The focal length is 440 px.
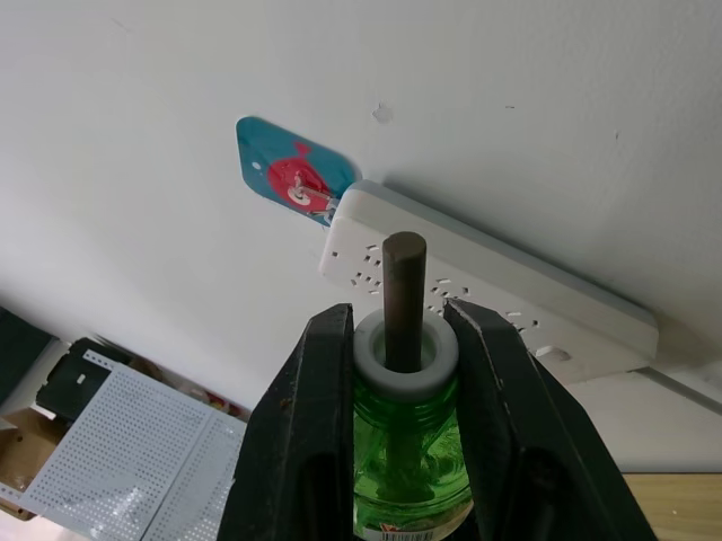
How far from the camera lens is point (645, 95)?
0.348 ft

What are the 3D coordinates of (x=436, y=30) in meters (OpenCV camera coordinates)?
(0.020, -0.064, 0.116)

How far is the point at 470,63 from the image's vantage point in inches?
4.70

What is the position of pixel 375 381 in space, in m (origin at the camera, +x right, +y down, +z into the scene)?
(0.002, 0.020, 0.078)

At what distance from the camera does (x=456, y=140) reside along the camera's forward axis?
0.146 metres

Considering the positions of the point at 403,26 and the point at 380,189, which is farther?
the point at 380,189

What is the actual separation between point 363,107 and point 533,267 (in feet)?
0.280

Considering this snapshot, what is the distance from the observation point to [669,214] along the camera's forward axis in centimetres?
13.2

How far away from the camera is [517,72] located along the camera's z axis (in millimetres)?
116

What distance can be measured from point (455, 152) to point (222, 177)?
0.127 meters

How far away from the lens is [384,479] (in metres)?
0.090

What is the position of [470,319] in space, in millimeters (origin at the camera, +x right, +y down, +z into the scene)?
(20, 9, 82)

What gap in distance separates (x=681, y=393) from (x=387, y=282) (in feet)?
0.688

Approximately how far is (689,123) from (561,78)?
1.29 inches

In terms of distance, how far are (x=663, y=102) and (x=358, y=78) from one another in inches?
3.36

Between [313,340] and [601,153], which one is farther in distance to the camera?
[601,153]

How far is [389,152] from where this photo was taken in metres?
0.167

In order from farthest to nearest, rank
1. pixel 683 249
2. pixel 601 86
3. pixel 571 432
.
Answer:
pixel 683 249
pixel 601 86
pixel 571 432

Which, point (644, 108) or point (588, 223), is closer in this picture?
point (644, 108)

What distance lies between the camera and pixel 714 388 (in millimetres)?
199

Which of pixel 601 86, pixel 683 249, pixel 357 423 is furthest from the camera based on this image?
pixel 683 249

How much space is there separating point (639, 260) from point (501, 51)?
0.094 meters

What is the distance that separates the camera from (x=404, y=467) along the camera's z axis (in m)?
0.089
